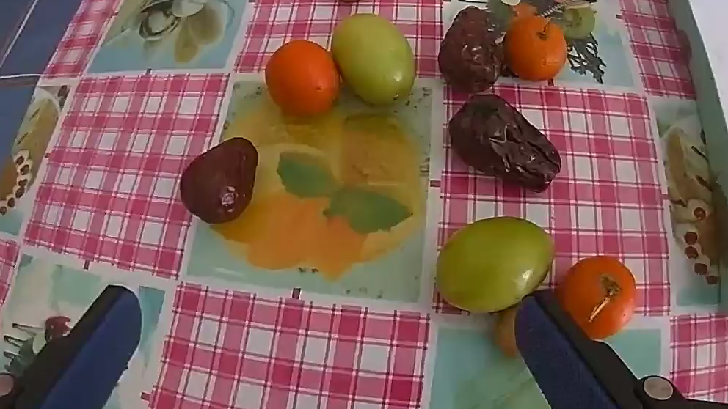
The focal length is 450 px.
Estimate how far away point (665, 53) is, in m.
0.22
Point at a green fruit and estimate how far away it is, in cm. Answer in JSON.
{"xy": [493, 263], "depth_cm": 16.1}
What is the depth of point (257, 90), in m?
0.26
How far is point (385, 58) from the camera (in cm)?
21.3
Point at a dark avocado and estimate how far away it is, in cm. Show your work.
Location: (219, 181)
Edges: (185, 208), (257, 160)
Size in the image = √((257 − 185)² + (208 − 160)²) = 87 px
Real size ≈ 4.2 cm
Distance from the camera = focal length × real size ÷ size in the image = 450 × 4.2 ÷ 87 = 21.7 cm
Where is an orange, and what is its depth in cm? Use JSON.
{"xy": [599, 296], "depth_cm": 14.8}
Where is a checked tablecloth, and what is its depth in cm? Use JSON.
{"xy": [288, 375], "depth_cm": 18.3}
